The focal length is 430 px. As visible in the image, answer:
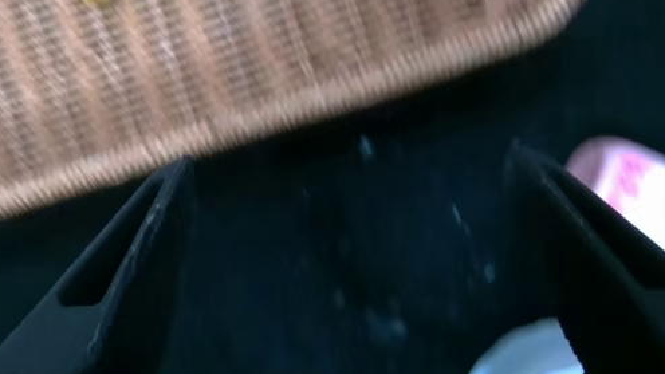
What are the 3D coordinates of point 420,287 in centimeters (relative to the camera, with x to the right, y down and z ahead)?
(4.6, 5.2, 22.9)

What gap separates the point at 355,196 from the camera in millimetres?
223

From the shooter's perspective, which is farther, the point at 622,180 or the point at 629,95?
the point at 629,95

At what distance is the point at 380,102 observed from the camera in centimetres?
21.8

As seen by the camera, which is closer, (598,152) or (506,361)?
(598,152)

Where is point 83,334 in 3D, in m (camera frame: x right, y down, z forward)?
(-0.040, 0.024, 0.068)

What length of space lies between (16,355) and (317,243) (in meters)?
0.165

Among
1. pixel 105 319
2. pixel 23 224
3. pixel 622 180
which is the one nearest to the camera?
pixel 105 319

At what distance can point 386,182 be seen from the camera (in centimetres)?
22.3

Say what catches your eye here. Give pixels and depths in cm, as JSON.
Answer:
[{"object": "white dish", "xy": [524, 369], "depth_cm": 22.6}, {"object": "pink bottle", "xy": [658, 201], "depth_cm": 20.0}]

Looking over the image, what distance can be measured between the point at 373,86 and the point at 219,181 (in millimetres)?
104

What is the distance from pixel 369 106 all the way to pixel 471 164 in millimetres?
60

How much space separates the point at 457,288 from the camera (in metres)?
0.230

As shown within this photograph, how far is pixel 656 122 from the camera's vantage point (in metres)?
0.224

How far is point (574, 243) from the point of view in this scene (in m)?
0.093

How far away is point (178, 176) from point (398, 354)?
17.1cm

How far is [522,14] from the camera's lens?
0.153 m

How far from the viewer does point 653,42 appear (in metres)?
0.220
